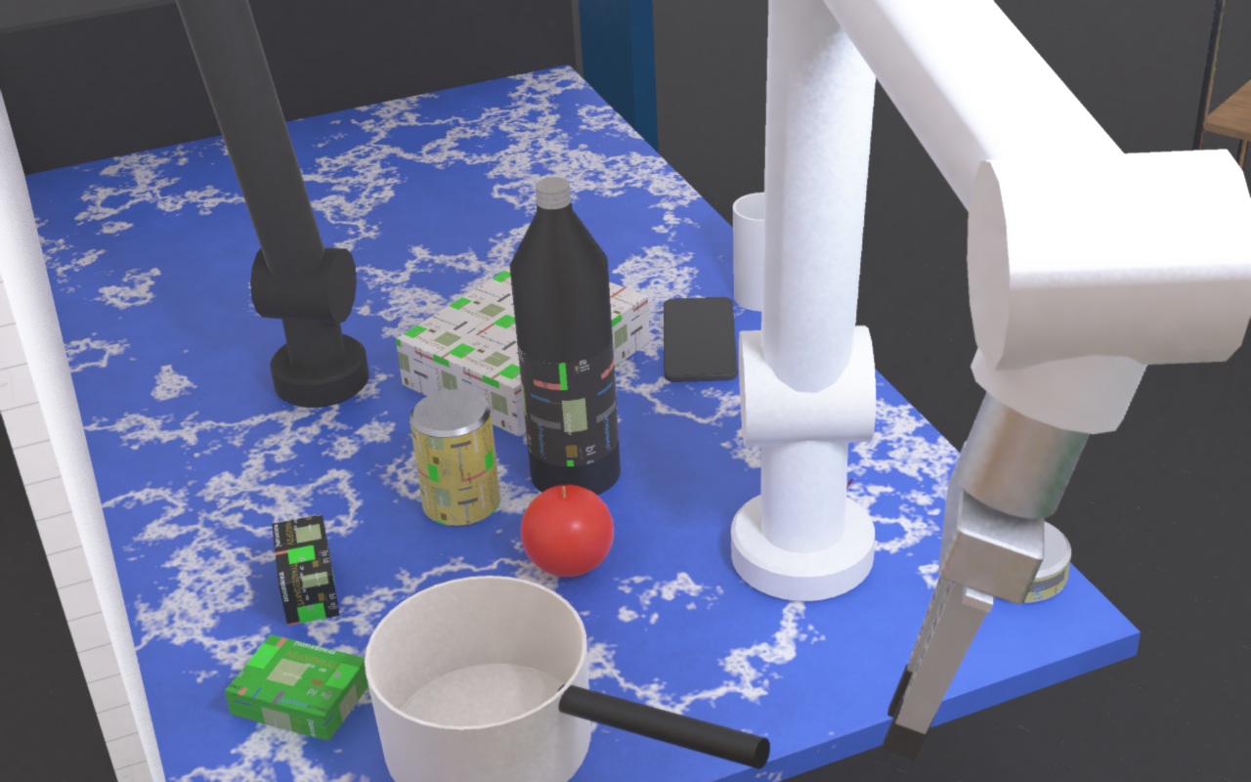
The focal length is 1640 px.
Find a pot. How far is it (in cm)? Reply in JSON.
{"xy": [500, 675], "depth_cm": 135.9}
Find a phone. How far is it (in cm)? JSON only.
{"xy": [699, 339], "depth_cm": 176.8}
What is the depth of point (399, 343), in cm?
170.3
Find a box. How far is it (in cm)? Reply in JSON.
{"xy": [298, 687], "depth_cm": 132.4}
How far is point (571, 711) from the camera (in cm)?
120.7
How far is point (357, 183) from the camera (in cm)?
213.8
